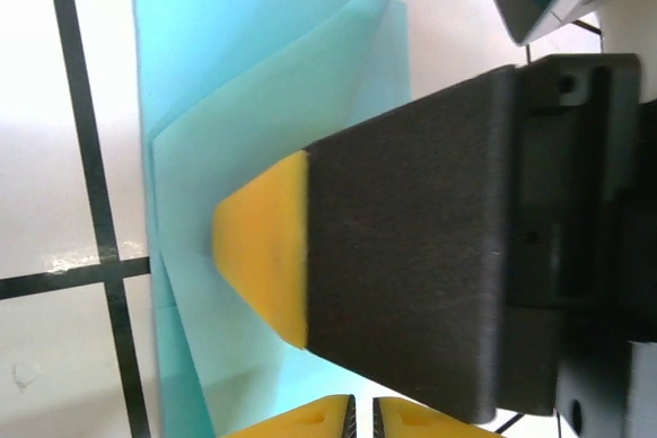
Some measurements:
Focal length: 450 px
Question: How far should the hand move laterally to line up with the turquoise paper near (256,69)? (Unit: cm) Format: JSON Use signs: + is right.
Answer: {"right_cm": -3.0}

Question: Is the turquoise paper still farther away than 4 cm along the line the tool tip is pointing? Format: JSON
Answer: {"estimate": true}

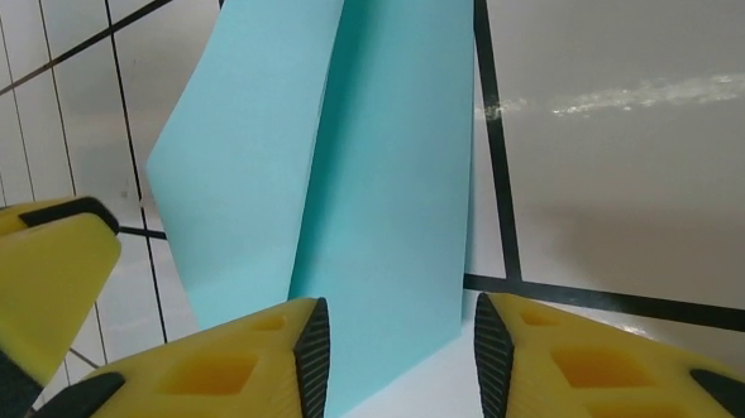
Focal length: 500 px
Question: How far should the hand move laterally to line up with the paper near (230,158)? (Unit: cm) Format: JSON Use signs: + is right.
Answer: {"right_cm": -4.7}

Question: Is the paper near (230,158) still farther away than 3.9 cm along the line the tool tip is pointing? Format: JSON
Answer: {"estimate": true}

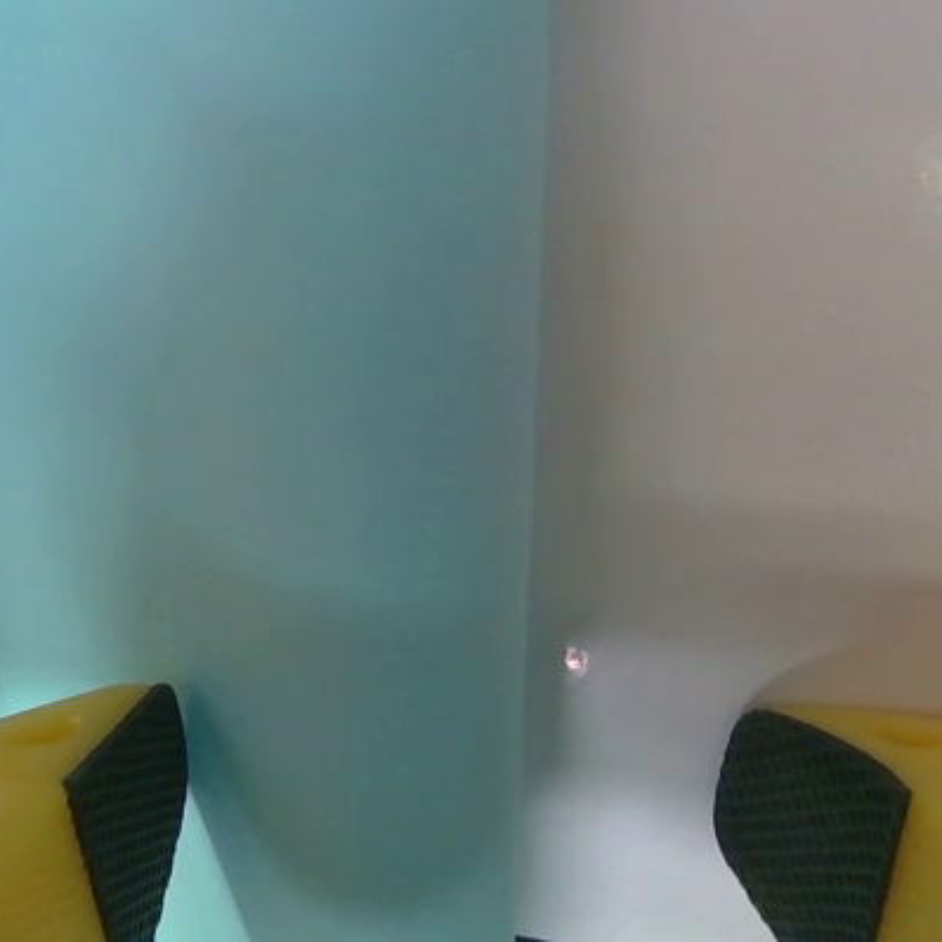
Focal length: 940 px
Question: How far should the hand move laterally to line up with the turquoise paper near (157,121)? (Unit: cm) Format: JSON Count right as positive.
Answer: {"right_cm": -2.7}

